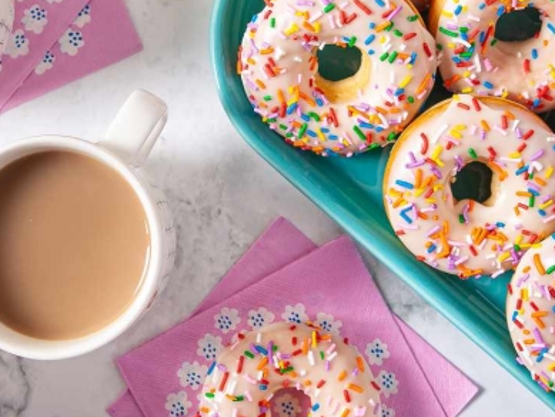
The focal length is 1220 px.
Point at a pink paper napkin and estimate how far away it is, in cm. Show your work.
Position in the image: (257, 269)
Opposite edges: (197, 312), (474, 394)
Span in the image = sqrt((474 - 197)^2 + (394 - 312)^2) = 289 px
Physical span ≈ 13.3 cm
Depth = focal length * physical span / span in the image = 1220 * 13.3 / 289 = 56.1 cm
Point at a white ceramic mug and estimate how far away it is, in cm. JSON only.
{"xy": [119, 159], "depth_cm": 48.3}
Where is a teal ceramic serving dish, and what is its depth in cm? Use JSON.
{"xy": [485, 296], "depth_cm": 53.9}
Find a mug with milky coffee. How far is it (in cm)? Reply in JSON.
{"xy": [62, 239], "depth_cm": 50.9}
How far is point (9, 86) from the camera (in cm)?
55.5
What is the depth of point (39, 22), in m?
0.55
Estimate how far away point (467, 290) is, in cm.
53.7
